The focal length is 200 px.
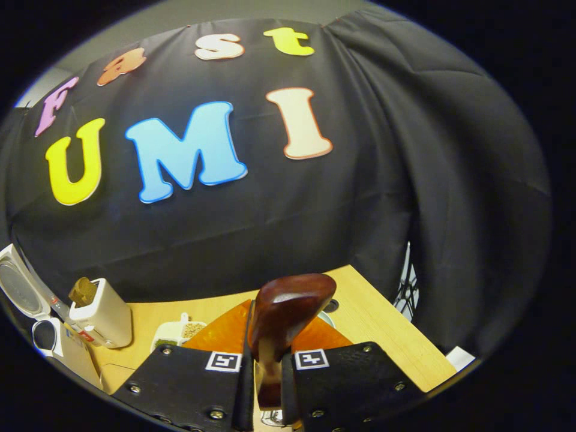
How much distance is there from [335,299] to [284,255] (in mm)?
247

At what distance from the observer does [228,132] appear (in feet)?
1.65

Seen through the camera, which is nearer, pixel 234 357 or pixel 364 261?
pixel 234 357

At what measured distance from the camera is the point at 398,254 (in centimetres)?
65.4

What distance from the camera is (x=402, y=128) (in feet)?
1.71

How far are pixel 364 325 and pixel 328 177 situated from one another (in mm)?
500

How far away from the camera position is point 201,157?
495 millimetres

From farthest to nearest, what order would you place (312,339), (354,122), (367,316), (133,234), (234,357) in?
1. (354,122)
2. (133,234)
3. (367,316)
4. (312,339)
5. (234,357)

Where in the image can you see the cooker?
(60, 351)

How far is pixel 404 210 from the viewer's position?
61.7 cm

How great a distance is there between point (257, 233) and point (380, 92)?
2.493 ft

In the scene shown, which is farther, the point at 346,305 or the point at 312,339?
the point at 346,305

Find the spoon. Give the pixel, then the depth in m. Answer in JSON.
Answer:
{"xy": [290, 306], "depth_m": 0.061}

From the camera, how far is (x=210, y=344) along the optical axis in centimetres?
7.1

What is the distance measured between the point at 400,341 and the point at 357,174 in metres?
0.59

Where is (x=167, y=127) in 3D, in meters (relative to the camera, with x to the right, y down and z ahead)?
(-0.347, -0.304, 0.432)

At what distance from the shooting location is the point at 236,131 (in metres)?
0.51

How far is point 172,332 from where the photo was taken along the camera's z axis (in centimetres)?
33.1

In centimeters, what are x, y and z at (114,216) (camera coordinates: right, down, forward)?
(-54.2, -0.1, 42.5)
